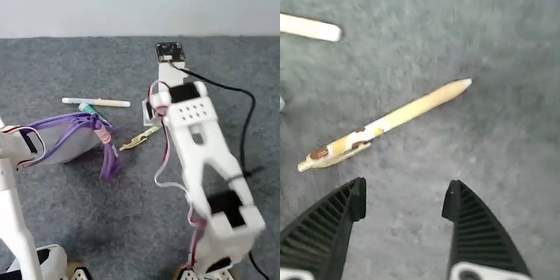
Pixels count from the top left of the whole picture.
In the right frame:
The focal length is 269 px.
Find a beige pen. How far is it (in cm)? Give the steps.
Location: (382, 123)
Edge pixels: (299, 170), (471, 83)
Apparent span = √((471 − 299)² + (170 − 83)²) = 193 px
Real span ≈ 14.6 cm
Depth = focal length × real span ÷ apparent span = 269 × 14.6 ÷ 193 = 20.3 cm
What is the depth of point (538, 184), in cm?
19.6
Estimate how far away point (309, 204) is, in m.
0.213
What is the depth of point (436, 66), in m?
0.198
